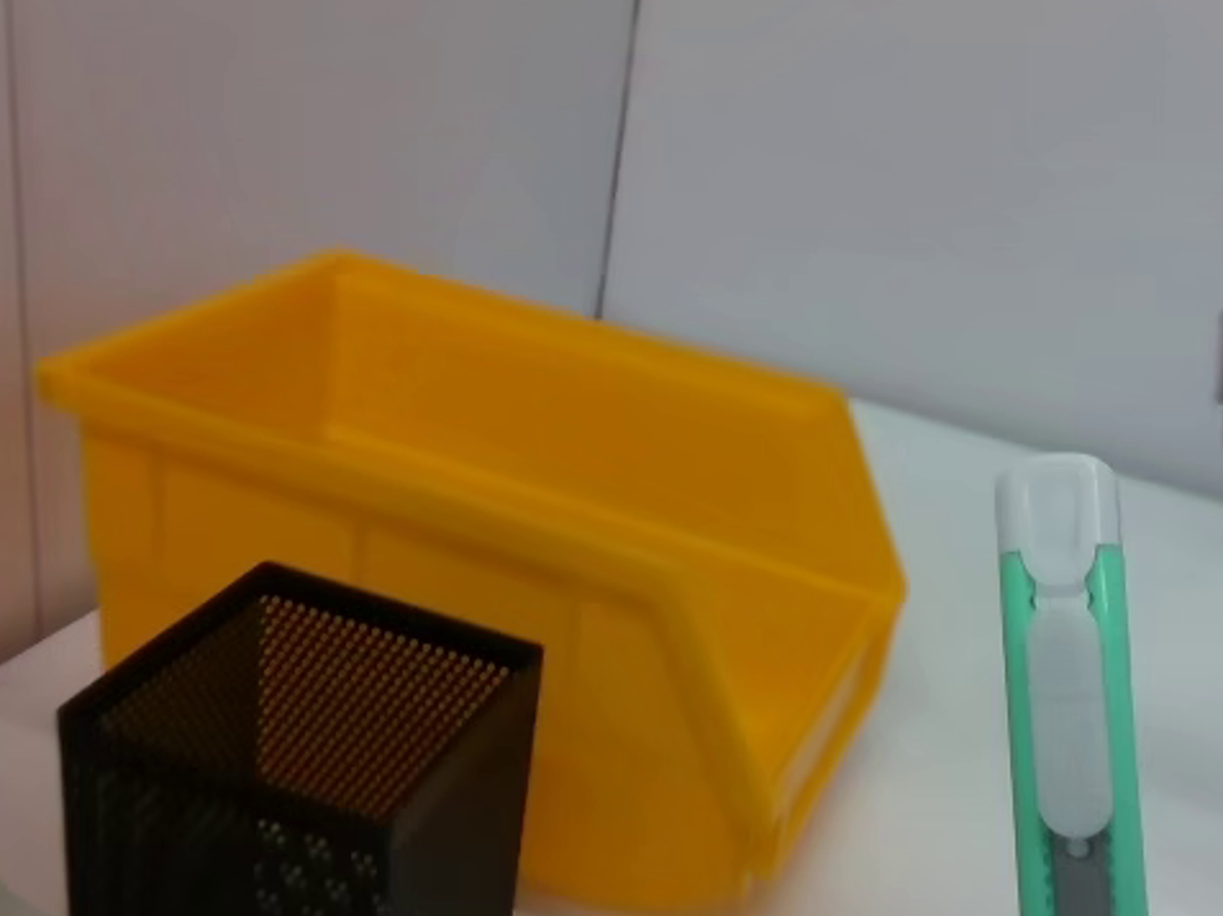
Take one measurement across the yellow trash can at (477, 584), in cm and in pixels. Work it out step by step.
True size: about 24.1 cm
Edge pixels: (82, 474), (875, 695)
Size in pixels = sqrt((875 - 82)^2 + (695 - 474)^2) = 823 px
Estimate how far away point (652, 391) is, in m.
0.495
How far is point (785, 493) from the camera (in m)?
0.495
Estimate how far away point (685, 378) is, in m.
0.491
